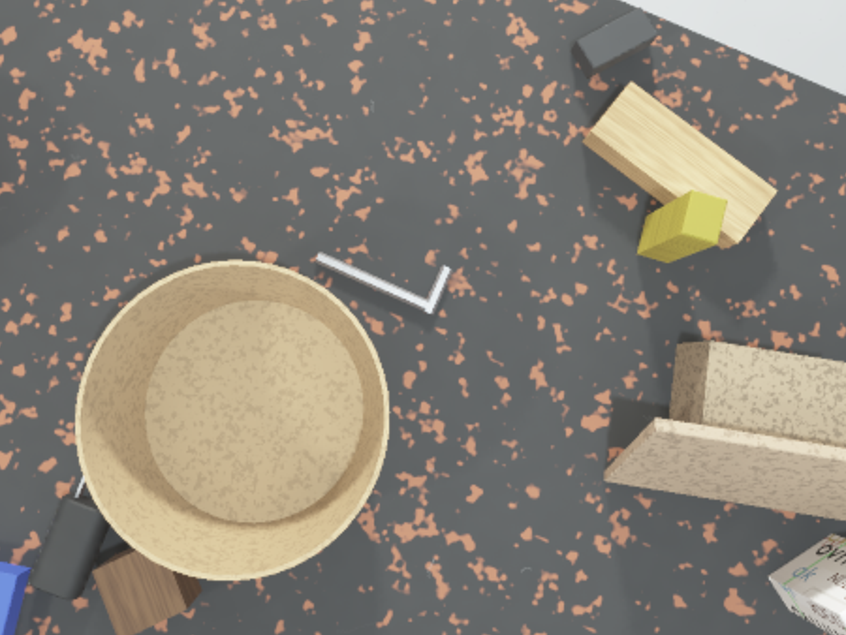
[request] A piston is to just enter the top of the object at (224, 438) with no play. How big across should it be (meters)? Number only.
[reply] 0.130
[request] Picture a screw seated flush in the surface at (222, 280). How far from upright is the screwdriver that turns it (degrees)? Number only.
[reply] 81
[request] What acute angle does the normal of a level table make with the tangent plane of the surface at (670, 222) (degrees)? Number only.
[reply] 0
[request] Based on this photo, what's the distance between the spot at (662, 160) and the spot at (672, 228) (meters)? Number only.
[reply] 0.051
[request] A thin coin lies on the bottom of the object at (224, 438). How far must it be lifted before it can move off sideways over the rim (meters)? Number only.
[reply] 0.064
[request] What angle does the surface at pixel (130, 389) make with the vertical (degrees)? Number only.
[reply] 10
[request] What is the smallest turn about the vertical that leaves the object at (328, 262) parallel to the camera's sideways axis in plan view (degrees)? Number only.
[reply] 24
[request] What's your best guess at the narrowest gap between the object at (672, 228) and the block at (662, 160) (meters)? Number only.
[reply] 0.005
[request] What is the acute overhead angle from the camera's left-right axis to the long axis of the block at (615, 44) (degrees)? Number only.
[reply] 29
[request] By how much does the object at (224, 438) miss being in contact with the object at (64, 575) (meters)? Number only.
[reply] 0.014
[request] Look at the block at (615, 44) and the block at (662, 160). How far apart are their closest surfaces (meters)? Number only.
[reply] 0.015
